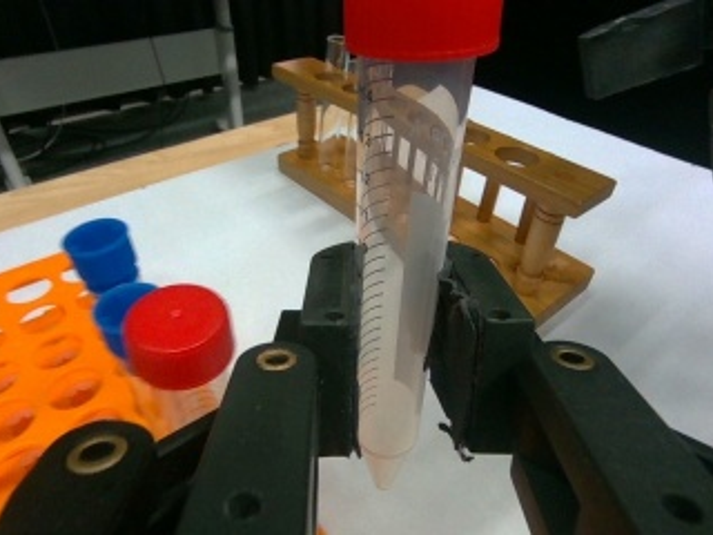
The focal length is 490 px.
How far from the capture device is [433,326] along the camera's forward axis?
8.7 centimetres

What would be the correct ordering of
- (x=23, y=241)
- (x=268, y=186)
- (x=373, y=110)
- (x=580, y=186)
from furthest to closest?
(x=268, y=186) > (x=23, y=241) > (x=580, y=186) > (x=373, y=110)

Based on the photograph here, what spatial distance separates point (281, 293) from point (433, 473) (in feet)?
0.437

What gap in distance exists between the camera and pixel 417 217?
0.231 ft

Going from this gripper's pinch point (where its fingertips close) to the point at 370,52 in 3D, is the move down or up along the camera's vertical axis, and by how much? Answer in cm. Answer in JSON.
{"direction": "up", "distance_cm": 3.4}

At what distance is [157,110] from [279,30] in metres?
0.707

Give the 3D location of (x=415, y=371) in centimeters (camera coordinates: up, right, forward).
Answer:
(-1.9, 1.1, 8.9)

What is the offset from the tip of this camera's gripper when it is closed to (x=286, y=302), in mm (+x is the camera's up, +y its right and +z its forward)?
(-12, -49, 167)

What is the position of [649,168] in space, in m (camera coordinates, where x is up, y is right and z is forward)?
(0.088, 0.259, 0.429)

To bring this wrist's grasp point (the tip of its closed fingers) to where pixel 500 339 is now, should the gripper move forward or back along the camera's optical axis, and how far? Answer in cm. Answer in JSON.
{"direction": "back", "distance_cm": 4.7}

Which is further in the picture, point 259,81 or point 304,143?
point 259,81

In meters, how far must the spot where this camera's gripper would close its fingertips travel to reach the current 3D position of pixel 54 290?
0.172

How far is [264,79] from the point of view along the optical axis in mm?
2365

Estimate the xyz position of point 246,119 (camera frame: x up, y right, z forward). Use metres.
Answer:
(0.629, -0.468, 2.049)

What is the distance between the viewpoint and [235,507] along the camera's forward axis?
0.041 metres

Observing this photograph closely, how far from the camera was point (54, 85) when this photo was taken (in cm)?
143.9

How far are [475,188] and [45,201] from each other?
349 millimetres

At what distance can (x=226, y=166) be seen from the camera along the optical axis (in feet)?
1.327

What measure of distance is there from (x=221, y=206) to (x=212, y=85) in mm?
2059

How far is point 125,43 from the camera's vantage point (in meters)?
1.497

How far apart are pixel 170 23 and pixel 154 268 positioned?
191.0cm

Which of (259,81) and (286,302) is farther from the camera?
(259,81)

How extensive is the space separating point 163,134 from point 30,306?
185.8 centimetres

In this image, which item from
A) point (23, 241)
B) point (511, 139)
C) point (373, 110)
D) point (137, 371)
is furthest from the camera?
point (23, 241)

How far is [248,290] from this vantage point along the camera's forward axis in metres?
0.287

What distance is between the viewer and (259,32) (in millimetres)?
2216
